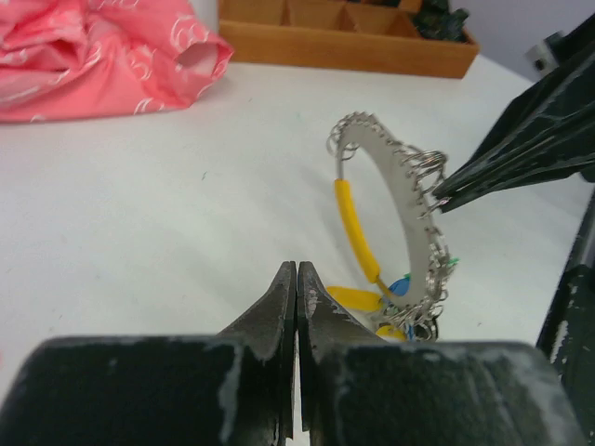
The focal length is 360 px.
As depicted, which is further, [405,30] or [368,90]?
[405,30]

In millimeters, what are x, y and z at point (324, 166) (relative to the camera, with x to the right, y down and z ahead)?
(22, -56, 364)

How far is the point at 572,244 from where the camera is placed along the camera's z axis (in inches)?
14.31

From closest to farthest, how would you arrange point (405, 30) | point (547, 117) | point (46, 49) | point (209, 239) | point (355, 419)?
point (355, 419), point (547, 117), point (209, 239), point (46, 49), point (405, 30)

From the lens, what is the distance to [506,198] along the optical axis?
0.387m

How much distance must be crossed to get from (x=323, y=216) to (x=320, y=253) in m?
0.039

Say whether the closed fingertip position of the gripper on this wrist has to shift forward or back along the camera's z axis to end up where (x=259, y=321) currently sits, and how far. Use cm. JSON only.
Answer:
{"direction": "back", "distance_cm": 6.3}

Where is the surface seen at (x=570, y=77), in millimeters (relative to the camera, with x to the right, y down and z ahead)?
(112, -61, 150)

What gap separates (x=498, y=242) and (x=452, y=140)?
5.68 inches

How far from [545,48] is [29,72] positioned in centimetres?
38.5

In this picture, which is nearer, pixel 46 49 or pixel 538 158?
pixel 538 158

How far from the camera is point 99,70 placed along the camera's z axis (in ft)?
1.130

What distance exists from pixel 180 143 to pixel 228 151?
0.150 feet

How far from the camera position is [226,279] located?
274 mm

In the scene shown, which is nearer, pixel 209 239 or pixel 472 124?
pixel 209 239

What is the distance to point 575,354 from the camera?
0.287m

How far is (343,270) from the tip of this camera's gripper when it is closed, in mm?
153

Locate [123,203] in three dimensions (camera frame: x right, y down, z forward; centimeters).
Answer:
(-14.8, -1.5, 29.6)

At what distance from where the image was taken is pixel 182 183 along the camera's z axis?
32.0 cm

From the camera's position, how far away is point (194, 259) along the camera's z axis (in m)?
0.278

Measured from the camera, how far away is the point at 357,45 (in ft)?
1.477

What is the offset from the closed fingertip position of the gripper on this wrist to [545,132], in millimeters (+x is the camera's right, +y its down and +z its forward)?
(109, -59, 8)

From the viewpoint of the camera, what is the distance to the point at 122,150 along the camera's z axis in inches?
12.96

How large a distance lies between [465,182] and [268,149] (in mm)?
230

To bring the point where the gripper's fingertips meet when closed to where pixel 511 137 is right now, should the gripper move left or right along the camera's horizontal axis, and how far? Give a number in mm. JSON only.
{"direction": "right", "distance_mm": 99}

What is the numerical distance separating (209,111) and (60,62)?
0.446 ft

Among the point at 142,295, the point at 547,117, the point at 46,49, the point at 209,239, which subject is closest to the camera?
the point at 547,117
